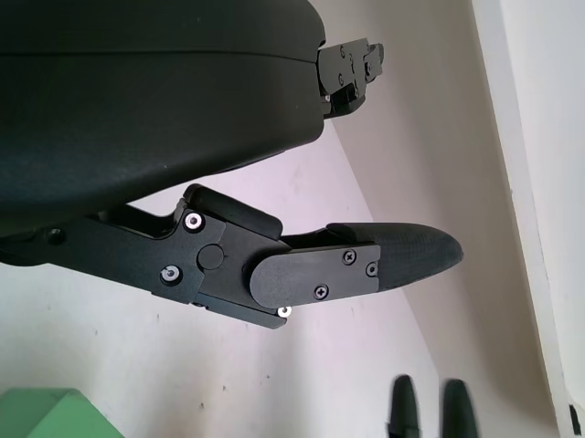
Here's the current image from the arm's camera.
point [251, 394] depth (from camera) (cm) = 30.0
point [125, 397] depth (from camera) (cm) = 20.8
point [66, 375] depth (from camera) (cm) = 18.3
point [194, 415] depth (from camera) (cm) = 24.6
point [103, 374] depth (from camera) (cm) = 20.0
